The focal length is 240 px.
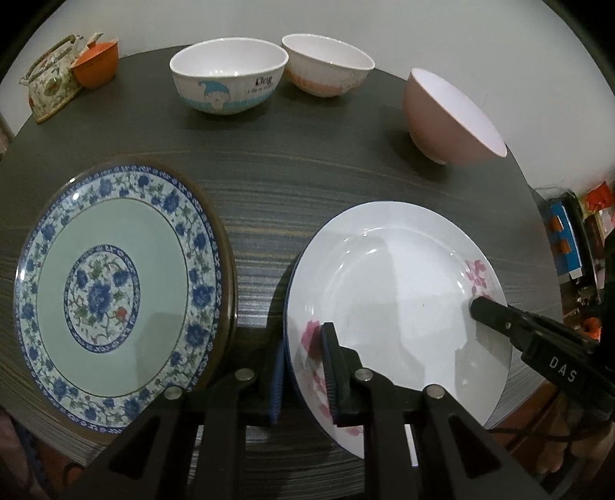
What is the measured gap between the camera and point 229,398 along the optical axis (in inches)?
2.53

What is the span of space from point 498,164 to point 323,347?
49.5cm

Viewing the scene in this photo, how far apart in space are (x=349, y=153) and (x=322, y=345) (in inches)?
6.86

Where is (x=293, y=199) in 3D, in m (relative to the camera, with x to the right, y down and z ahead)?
(-0.011, -0.048, 0.172)

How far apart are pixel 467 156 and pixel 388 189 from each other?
4.54 inches

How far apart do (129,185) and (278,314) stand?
14.8cm

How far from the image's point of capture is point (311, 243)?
132mm

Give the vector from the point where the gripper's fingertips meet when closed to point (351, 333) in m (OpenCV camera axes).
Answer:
(0.027, 0.008, 0.008)

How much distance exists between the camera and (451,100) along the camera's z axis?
22.4 cm

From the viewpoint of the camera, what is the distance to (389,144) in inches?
8.88

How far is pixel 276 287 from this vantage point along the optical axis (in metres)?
0.152

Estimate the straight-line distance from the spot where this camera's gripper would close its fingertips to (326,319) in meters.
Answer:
0.011

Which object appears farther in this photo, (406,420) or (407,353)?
(407,353)

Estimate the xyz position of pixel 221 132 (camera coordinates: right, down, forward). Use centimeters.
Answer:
(-7.9, -11.9, 18.1)

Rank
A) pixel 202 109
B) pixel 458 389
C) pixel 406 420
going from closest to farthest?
pixel 406 420, pixel 458 389, pixel 202 109

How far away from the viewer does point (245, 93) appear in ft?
0.530

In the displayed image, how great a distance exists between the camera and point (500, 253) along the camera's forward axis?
0.743 ft

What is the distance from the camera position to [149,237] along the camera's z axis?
0.443 feet

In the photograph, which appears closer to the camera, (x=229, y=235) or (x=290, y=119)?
(x=229, y=235)

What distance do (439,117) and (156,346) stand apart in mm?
301

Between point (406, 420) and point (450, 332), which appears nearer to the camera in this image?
point (406, 420)

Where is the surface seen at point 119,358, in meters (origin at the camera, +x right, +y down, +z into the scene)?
(-0.121, 0.061, 0.106)

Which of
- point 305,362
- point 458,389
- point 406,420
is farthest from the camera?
point 458,389

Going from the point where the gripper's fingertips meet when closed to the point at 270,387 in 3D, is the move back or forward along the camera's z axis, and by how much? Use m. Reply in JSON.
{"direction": "back", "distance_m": 0.058}

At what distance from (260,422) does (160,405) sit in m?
0.035

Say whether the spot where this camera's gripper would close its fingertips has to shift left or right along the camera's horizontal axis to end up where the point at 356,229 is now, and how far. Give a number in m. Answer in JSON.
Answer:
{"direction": "right", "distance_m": 0.032}

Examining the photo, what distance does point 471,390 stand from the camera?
135 millimetres
